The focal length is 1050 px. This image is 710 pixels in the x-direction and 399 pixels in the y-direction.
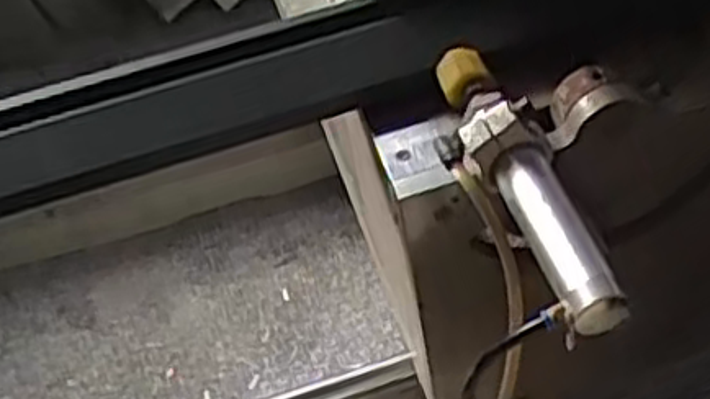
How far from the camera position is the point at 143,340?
1.29m

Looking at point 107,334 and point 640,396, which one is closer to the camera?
point 640,396

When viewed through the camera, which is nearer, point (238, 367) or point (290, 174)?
point (238, 367)

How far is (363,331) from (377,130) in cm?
50.0

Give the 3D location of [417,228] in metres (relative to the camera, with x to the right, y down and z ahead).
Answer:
(0.045, 0.021, 0.752)

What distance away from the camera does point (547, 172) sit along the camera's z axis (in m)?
0.66

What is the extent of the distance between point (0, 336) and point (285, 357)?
0.38m

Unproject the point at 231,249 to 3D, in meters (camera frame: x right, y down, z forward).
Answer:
(-0.157, 0.065, 1.360)

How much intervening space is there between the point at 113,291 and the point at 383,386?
0.48 meters

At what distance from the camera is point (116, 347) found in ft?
4.22

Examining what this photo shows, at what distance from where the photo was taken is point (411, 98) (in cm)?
78.6

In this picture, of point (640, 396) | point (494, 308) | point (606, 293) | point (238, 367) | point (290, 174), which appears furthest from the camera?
point (290, 174)

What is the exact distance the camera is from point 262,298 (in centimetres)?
131.2

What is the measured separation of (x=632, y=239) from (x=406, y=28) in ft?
0.79

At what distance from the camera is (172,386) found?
1.23m

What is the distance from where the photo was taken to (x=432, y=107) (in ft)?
2.60

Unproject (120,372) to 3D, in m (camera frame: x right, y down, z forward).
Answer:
(-0.279, 0.207, 1.270)

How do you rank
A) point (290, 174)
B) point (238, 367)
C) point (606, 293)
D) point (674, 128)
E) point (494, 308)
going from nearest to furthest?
1. point (606, 293)
2. point (674, 128)
3. point (494, 308)
4. point (238, 367)
5. point (290, 174)

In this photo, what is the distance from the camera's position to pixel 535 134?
68.5cm

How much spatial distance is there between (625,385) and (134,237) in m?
0.67

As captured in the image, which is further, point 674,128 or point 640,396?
point 640,396

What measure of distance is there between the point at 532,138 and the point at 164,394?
690mm

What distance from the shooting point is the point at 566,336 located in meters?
0.61
